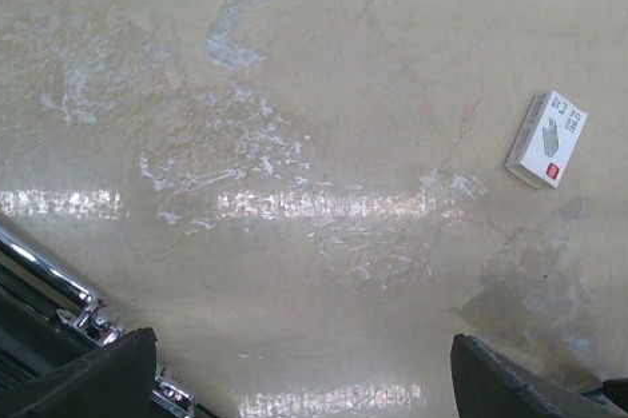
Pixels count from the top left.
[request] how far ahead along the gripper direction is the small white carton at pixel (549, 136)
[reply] 0.185 m
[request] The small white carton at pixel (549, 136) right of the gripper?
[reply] yep
